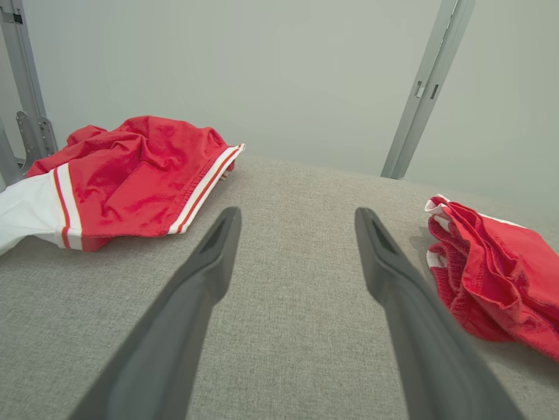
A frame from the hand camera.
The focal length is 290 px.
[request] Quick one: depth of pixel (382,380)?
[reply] about 19.7 centimeters
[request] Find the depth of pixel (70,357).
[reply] about 18.0 centimeters
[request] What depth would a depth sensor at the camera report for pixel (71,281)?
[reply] about 22.1 centimeters
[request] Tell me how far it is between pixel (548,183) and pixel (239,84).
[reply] about 78.2 centimeters
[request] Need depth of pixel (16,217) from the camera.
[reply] about 23.8 centimeters
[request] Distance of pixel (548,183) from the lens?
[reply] about 65.8 centimeters
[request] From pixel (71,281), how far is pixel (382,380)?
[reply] about 24.2 centimeters
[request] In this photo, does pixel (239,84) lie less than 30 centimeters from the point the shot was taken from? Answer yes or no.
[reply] no
